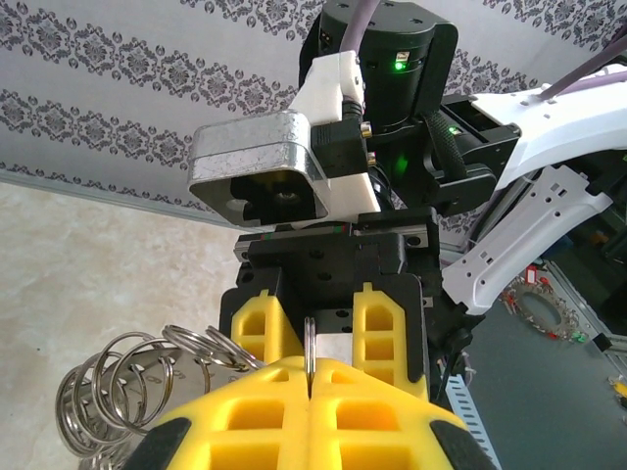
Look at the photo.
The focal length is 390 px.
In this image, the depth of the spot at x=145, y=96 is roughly 0.612 m.
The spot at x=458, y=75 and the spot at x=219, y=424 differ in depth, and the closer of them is the spot at x=219, y=424.
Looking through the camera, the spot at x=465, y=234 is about 0.863 m away.
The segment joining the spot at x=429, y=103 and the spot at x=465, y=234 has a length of 0.709 m.
